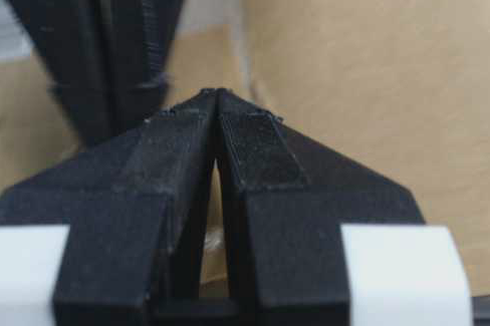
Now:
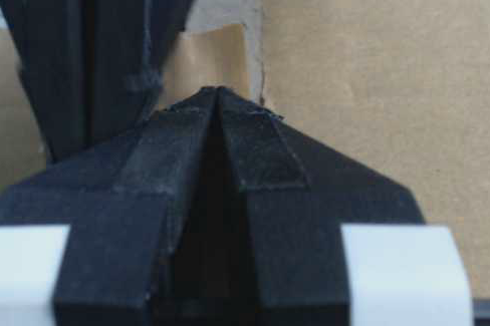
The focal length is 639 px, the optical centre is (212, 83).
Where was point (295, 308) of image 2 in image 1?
on the gripper
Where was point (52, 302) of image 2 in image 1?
on the gripper
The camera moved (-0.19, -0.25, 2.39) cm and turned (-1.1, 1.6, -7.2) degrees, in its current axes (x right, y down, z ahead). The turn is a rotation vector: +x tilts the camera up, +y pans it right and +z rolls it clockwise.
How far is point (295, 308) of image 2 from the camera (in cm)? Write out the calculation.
In image 1: it moves with the camera, so can't triangulate
Depth by eye ≈ 6.0 cm
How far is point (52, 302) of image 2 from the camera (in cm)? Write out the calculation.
In image 1: it moves with the camera, so can't triangulate
Depth by eye ≈ 6.0 cm
